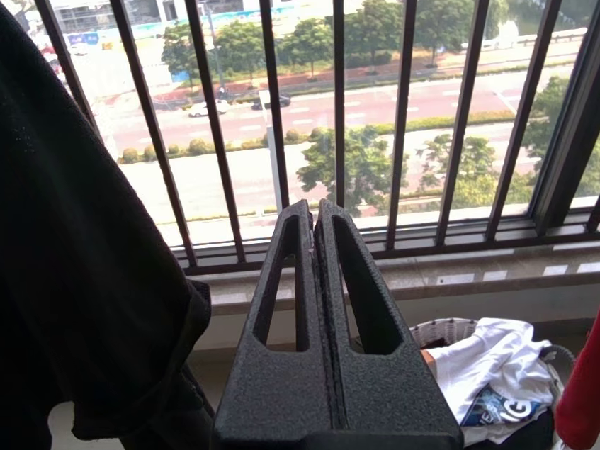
Q1. Estimate the real-world distance between pixel column 470, row 248 and pixel column 258, row 103. Reply in plain English.
A1. approx 26.2 inches

Q2. Which has the lower depth value, pixel column 534, row 276 or pixel column 258, row 103? Reply in plain English.
A2. Pixel column 258, row 103 is in front.

Q3. Please determine how far apart pixel column 401, row 144 and pixel column 534, row 276 are. Reply in plain English.
A3. About 19.8 inches apart.

Q4. Distance of pixel column 470, row 248 from the lens? Reply in plain English.
A4. Roughly 48.2 inches from the viewpoint.

Q5. Range to pixel column 401, row 144? Reply in plain English.
A5. About 41.1 inches from the camera.

Q6. Depth comparison between pixel column 555, row 166 and pixel column 589, row 72: which is farther? Reply in plain English.
A6. Pixel column 555, row 166 sits farther back.

Q7. Report the depth value at pixel column 569, row 192. Reply in plain English.
A7. Looks like 45.5 inches.

